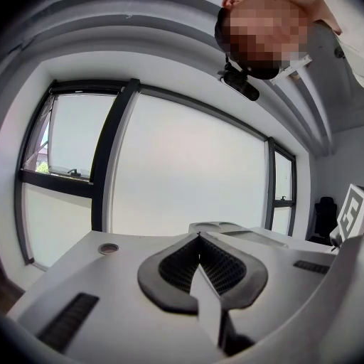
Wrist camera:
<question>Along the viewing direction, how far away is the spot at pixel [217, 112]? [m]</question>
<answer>0.885</answer>
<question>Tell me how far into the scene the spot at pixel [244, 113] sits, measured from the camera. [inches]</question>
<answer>33.1</answer>
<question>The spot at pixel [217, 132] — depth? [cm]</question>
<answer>92.9</answer>
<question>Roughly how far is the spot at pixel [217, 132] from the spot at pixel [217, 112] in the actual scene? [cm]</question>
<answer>20.1</answer>
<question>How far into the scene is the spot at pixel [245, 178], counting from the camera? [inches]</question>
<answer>39.3</answer>
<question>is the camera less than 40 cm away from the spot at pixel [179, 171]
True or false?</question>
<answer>false</answer>
